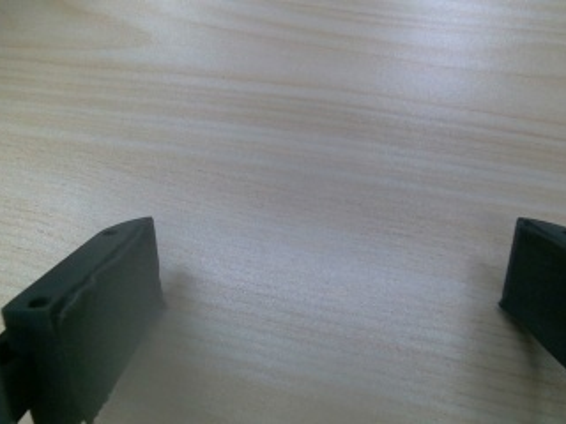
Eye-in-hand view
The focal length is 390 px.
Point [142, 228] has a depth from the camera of 0.080 m.
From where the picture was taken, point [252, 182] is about 0.117 m away.
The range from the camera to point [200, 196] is 0.116 m.
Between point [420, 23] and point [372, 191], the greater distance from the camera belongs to point [420, 23].
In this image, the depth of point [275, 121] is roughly 0.128 m.
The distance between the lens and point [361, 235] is 0.108 m.
